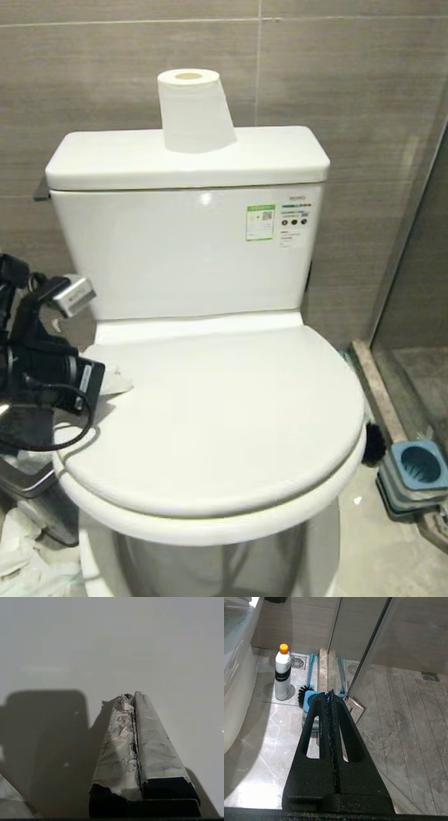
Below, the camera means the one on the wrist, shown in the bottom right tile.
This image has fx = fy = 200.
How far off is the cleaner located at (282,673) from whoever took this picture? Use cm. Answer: about 79 cm
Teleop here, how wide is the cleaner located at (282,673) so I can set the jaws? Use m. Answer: about 0.06 m
